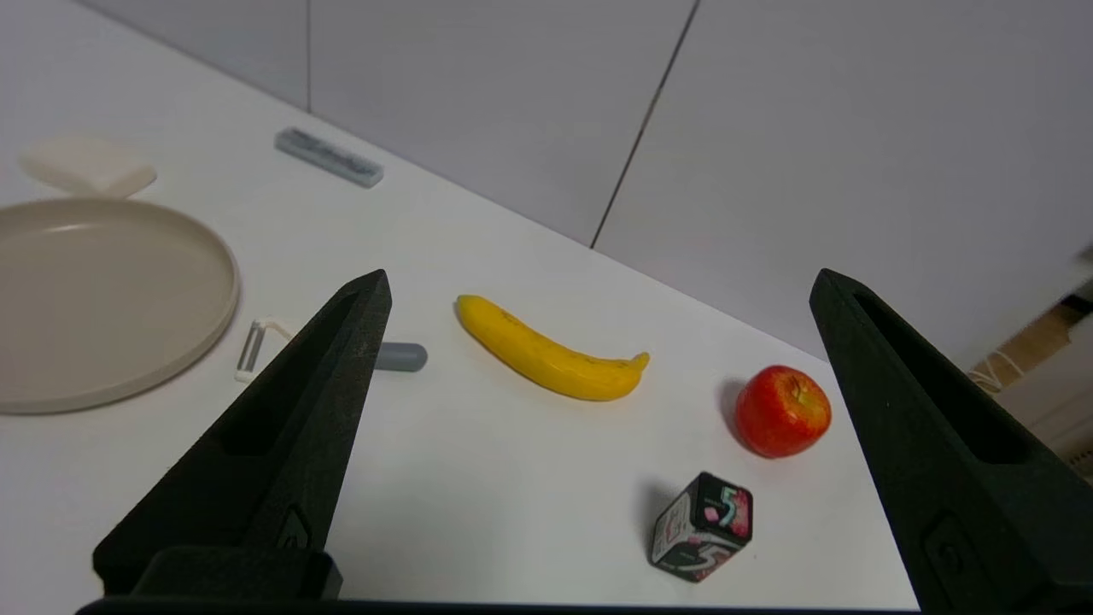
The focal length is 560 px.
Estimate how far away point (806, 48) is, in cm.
49.2
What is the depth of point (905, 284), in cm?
59.2
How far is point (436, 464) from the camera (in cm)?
43.1
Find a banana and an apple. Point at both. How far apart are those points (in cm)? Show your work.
Banana: at (582, 377), depth: about 49.8 cm
Apple: at (783, 408), depth: about 49.0 cm
Offset in the image plane: about 17.9 cm
Depth offset = 49.8 - 49.0 = 0.8 cm
Total distance = sqrt(offset in the image plane^2 + depth offset^2) = sqrt(17.9^2 + 0.8^2) = 17.9 cm
